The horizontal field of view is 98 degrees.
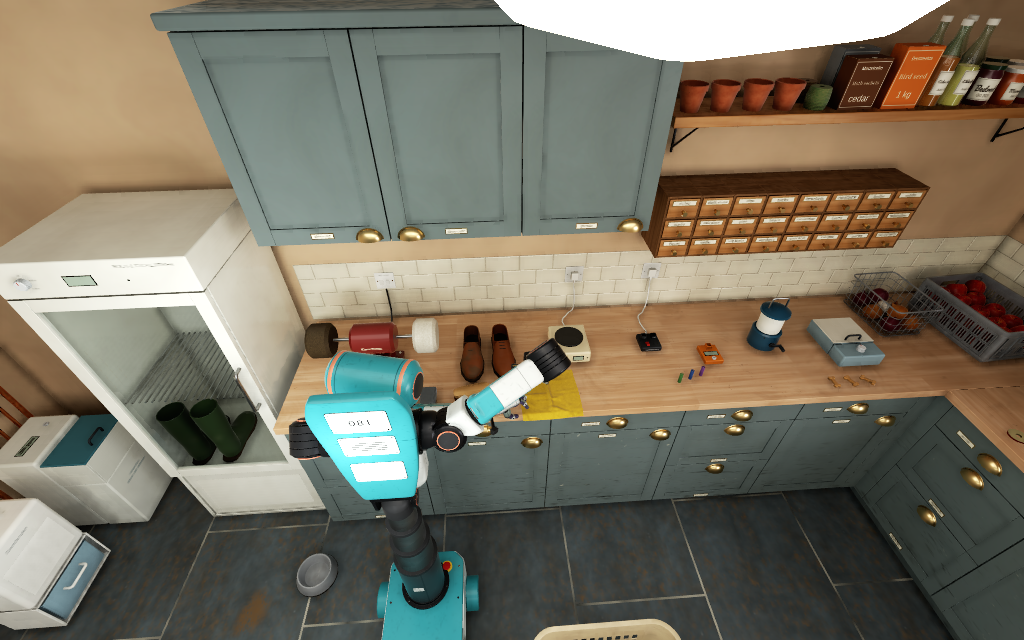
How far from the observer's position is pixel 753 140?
1.729 m

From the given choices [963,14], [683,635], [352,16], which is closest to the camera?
[352,16]

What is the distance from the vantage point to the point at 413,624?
178.4 cm

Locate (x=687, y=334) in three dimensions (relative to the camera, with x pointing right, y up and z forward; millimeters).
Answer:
(799, -66, 2047)

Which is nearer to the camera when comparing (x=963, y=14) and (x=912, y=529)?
(x=963, y=14)

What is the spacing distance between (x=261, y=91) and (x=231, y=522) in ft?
7.020

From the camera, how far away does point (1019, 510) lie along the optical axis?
1598 millimetres

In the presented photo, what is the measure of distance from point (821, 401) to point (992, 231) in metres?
1.274

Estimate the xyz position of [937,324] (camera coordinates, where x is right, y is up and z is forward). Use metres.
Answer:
(1.940, -0.021, 2.050)

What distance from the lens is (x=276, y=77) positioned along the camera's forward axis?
47.69 inches

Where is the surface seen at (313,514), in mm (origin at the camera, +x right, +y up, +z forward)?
(-1039, -1018, 2353)

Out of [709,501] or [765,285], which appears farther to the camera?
[709,501]

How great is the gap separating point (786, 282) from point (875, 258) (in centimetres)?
40.5

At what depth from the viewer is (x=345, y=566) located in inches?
84.92

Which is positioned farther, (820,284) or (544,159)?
(820,284)

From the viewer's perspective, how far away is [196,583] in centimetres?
210.5

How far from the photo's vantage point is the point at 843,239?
1.819 meters

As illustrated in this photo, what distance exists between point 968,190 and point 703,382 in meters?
1.439

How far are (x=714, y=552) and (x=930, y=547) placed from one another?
0.872m

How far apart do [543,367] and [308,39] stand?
3.426ft

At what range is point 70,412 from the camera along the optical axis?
2456 mm

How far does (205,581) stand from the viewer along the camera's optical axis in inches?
83.12

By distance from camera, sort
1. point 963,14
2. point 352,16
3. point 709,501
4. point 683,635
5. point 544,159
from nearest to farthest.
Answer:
point 352,16
point 544,159
point 963,14
point 683,635
point 709,501
